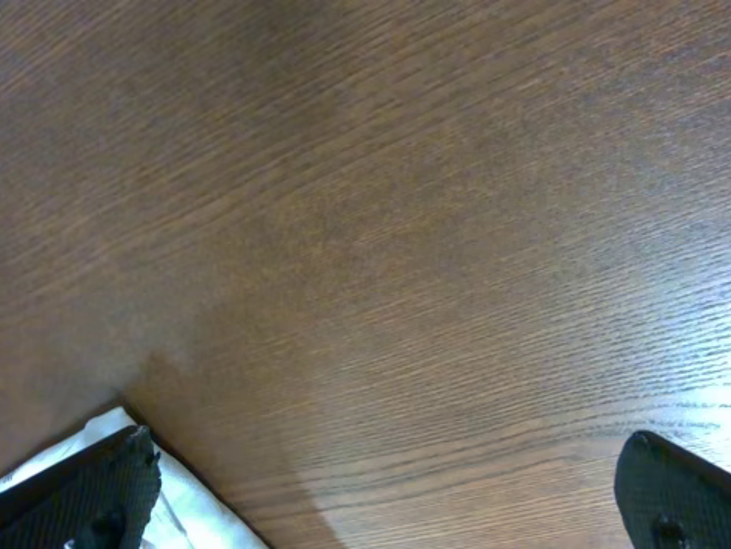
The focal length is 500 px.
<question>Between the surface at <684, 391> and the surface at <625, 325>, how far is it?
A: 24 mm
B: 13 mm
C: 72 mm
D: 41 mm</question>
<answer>D</answer>
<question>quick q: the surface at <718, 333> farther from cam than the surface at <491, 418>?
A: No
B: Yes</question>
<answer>A</answer>
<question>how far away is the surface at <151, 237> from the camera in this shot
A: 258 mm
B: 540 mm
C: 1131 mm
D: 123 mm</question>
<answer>A</answer>
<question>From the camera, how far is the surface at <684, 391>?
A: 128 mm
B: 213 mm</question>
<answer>B</answer>
